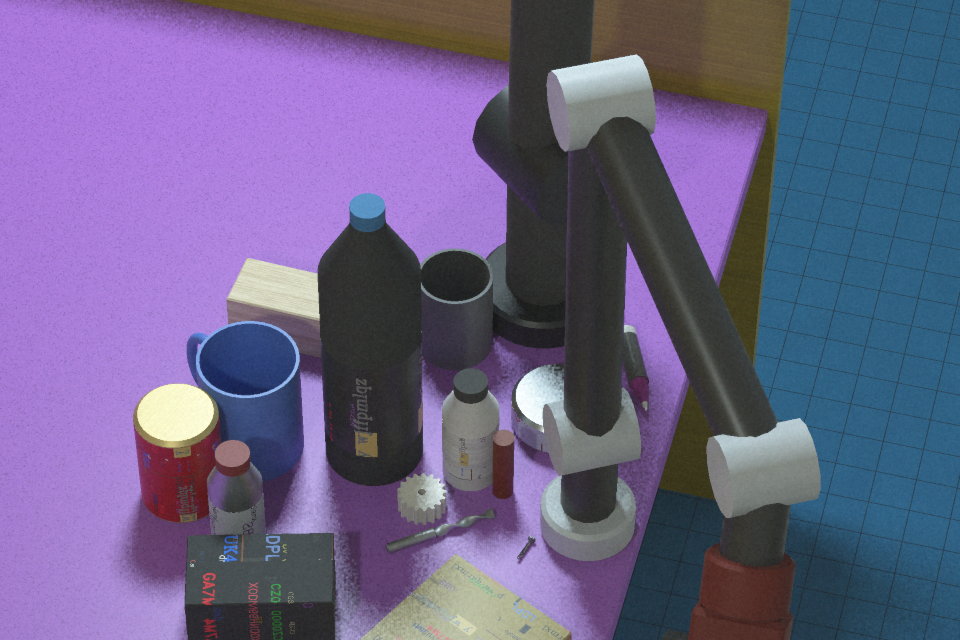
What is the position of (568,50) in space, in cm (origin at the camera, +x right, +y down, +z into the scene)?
(7.6, -23.0, 278.2)

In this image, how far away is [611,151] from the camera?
8.159 feet

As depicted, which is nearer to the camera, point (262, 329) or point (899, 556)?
point (262, 329)

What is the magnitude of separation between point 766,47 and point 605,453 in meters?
0.593

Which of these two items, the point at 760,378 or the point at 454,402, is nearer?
the point at 454,402

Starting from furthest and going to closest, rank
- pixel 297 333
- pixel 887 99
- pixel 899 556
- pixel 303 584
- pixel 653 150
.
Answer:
pixel 887 99 > pixel 899 556 > pixel 297 333 > pixel 303 584 > pixel 653 150

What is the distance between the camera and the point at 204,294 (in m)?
3.067

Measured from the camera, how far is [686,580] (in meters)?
3.615

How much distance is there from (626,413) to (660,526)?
92.4 cm

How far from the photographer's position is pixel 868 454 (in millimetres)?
3741

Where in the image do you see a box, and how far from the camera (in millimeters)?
[260, 587], 2743 millimeters

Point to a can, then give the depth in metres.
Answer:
(176, 450), 2.801 metres

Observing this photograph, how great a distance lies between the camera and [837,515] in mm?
3679

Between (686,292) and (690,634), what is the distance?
0.858ft

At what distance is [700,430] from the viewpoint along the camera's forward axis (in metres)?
3.615

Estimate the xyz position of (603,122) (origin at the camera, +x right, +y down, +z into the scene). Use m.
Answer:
(0.094, -0.151, 2.489)

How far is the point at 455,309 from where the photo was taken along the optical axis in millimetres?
2943

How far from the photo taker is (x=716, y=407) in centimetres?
245.2

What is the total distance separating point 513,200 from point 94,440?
0.436 metres
